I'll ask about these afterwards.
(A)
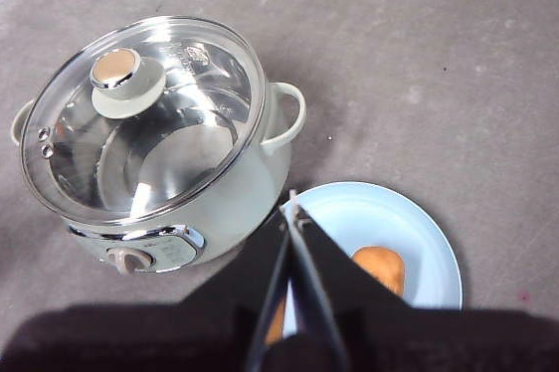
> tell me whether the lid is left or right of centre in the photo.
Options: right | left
left
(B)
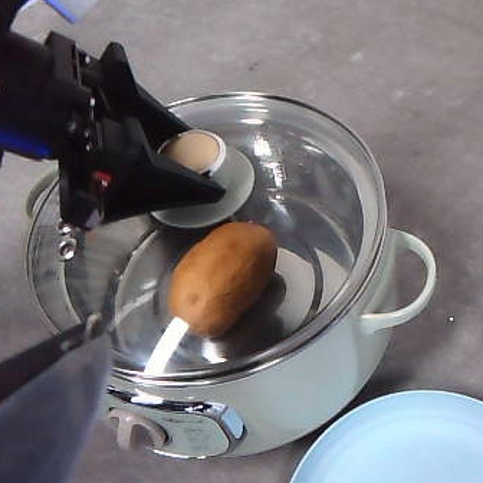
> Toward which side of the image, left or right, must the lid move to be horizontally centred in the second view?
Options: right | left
left
